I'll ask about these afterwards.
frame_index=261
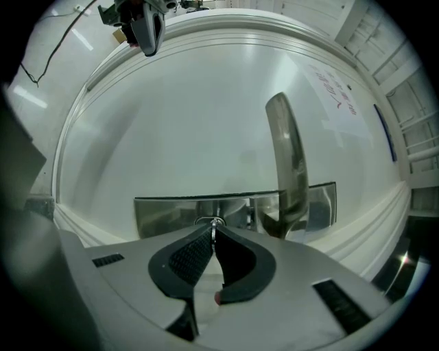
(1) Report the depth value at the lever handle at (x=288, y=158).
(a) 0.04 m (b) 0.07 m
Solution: (b)
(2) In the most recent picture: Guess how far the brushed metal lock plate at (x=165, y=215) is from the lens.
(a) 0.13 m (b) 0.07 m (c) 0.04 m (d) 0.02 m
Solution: (a)
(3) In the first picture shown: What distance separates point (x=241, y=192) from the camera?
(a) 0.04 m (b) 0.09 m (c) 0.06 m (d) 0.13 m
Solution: (d)
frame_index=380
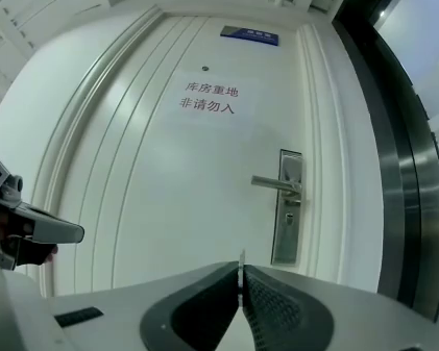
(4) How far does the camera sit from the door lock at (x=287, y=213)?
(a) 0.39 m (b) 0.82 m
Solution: (a)
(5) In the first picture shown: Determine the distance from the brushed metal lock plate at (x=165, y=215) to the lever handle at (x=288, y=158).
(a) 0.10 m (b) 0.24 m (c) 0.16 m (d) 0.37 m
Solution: (c)
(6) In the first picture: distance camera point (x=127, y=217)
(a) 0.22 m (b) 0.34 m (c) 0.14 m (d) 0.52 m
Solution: (c)
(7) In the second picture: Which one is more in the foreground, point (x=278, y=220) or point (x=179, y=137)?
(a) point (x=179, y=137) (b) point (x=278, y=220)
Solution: (b)
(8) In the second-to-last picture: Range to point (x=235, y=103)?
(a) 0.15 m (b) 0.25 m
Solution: (a)
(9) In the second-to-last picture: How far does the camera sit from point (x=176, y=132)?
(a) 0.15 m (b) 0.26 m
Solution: (a)
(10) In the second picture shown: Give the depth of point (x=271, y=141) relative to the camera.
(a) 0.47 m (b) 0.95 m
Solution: (a)
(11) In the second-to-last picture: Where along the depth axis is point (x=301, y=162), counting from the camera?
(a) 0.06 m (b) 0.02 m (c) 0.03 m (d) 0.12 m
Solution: (a)
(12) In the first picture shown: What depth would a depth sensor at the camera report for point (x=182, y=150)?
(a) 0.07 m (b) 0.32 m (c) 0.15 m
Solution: (c)
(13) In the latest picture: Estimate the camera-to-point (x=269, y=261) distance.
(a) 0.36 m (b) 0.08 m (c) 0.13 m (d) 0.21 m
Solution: (a)
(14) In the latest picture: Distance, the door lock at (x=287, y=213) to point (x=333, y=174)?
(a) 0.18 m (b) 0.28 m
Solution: (a)
